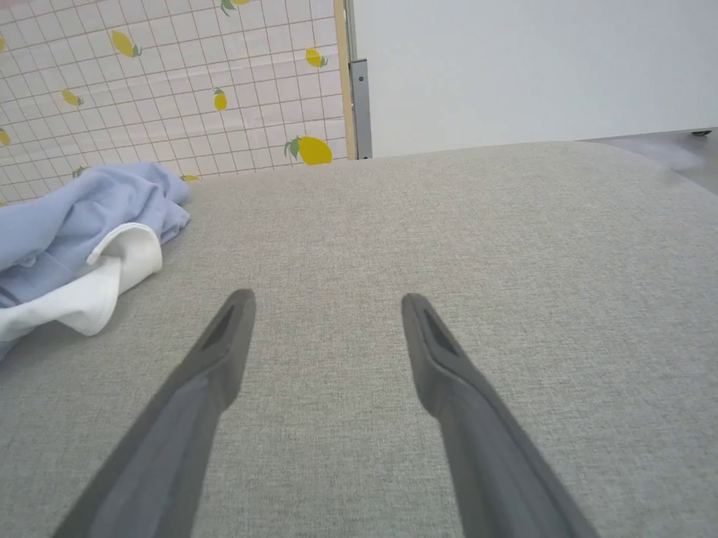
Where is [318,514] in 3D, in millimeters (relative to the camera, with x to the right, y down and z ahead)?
(-15, 93, 138)

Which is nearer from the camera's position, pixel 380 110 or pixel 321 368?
pixel 321 368

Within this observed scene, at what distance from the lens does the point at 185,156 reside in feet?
2.916

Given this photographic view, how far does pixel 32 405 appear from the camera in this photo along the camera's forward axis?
0.179 metres

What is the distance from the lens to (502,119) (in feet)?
3.514

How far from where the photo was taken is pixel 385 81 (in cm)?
98.4

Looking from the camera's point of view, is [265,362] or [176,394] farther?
[265,362]

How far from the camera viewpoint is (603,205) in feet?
1.075

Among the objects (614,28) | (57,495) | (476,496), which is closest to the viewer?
(476,496)

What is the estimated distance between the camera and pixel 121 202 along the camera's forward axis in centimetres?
25.5

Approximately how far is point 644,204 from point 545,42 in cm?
85.0

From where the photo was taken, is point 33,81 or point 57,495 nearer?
point 57,495

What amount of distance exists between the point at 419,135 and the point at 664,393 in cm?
99.1

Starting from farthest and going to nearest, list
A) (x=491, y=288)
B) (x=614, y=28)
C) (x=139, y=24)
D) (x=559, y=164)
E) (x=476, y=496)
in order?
(x=614, y=28) → (x=139, y=24) → (x=559, y=164) → (x=491, y=288) → (x=476, y=496)

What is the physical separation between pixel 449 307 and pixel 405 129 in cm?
93.6

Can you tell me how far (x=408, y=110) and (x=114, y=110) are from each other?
75.5 centimetres

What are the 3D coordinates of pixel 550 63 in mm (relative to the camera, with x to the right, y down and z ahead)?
(494, -534, 996)

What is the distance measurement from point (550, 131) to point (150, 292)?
1.164 metres

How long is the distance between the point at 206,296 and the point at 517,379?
7.48 inches

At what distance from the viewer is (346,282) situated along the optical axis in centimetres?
24.7

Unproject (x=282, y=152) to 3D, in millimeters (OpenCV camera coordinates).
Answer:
(-189, -292, 902)

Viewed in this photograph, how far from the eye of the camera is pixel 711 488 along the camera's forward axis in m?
0.158

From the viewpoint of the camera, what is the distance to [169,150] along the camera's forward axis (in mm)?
876
